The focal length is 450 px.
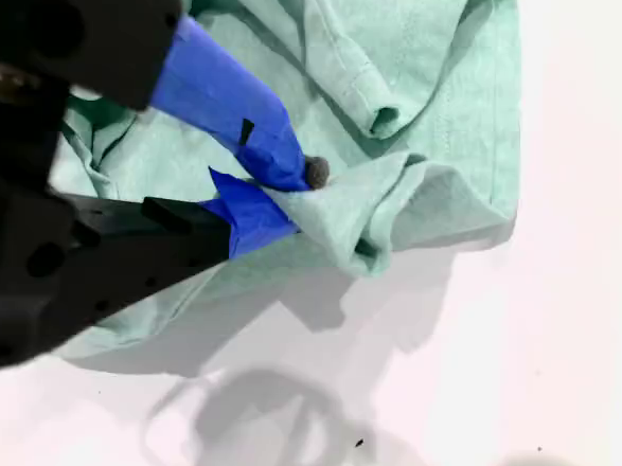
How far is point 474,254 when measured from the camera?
0.375 ft

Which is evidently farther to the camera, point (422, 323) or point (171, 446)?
point (171, 446)

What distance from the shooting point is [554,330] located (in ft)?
0.334

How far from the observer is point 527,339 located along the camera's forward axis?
0.105 metres

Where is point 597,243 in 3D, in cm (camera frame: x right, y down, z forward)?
(6.4, 0.2, 10.0)

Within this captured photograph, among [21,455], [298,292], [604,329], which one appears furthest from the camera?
[21,455]

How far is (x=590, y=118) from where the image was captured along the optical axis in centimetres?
10.4

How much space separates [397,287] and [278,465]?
0.069 meters

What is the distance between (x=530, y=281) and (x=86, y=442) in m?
0.178

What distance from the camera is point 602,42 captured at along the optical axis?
105 millimetres

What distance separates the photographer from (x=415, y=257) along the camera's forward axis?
123mm

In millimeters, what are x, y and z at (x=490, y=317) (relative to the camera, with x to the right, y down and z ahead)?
(44, 23, 110)

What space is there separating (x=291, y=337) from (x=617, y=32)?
0.124m

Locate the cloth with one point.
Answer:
(439, 106)

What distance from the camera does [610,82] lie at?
0.103 meters

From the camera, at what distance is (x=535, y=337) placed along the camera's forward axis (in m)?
0.104

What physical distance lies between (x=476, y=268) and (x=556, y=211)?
2.4 cm

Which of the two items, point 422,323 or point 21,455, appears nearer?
point 422,323
